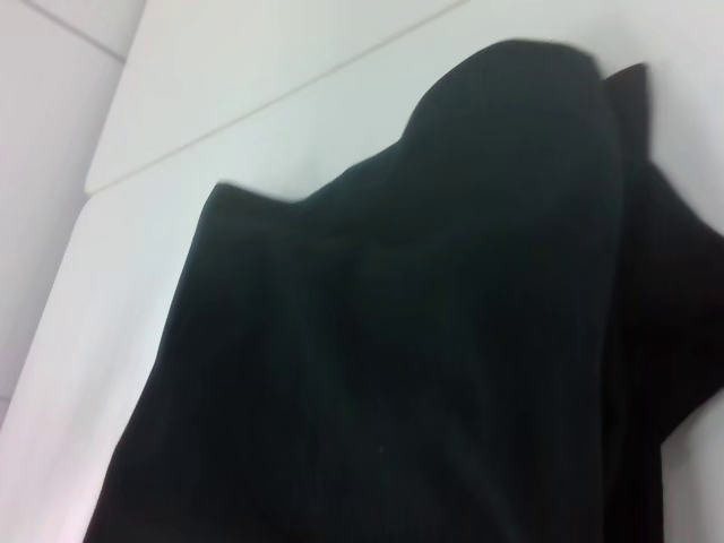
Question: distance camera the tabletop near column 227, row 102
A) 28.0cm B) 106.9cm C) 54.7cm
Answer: C) 54.7cm

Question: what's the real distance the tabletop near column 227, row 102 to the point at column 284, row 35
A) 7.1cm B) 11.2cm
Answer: A) 7.1cm

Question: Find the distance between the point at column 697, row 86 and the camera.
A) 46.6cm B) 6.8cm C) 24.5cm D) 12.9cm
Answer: C) 24.5cm

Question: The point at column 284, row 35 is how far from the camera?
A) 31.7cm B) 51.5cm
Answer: B) 51.5cm

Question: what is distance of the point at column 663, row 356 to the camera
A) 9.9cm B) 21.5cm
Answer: B) 21.5cm

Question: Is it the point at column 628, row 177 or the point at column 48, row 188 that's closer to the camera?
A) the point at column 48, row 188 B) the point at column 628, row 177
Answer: B) the point at column 628, row 177

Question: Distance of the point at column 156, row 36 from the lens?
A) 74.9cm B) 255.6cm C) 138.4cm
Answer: A) 74.9cm

